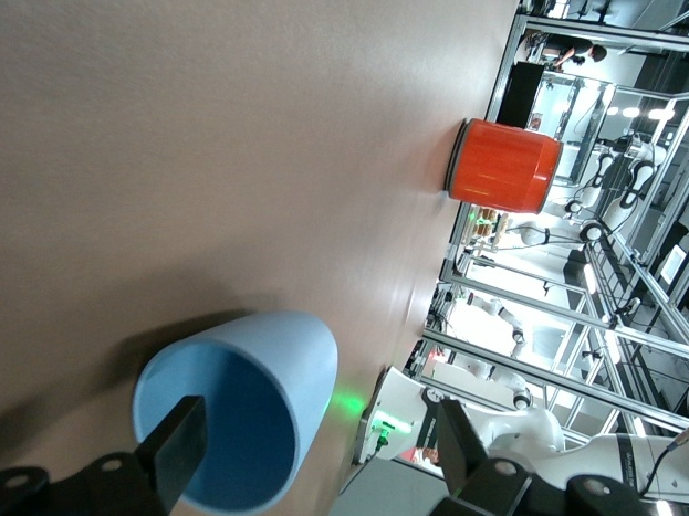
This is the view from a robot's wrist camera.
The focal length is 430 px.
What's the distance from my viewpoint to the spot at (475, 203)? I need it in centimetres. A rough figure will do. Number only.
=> 97
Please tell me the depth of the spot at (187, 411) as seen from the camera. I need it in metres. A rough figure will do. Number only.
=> 0.14
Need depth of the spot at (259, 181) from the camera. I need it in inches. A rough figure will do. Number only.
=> 9
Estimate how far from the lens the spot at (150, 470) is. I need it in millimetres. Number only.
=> 116
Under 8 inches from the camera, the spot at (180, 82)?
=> Yes
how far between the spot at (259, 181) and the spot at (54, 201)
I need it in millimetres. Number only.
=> 114
